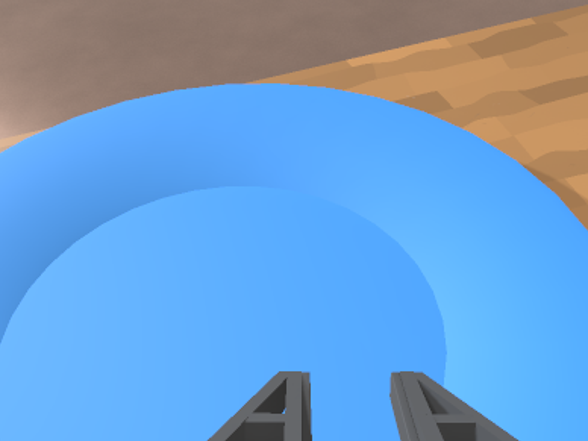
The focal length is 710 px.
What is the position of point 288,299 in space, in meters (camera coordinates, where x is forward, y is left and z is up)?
(0.204, 0.002, -0.023)

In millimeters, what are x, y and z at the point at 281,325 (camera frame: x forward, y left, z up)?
(197, 4, -29)

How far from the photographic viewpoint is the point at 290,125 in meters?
0.252

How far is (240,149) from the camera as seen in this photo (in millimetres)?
247

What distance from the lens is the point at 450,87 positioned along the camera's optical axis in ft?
0.929

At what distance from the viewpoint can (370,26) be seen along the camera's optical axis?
32.3cm

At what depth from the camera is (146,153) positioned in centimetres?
24.6

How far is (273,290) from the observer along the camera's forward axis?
207 mm

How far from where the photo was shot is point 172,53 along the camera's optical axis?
31.5 centimetres

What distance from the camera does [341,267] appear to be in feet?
0.695
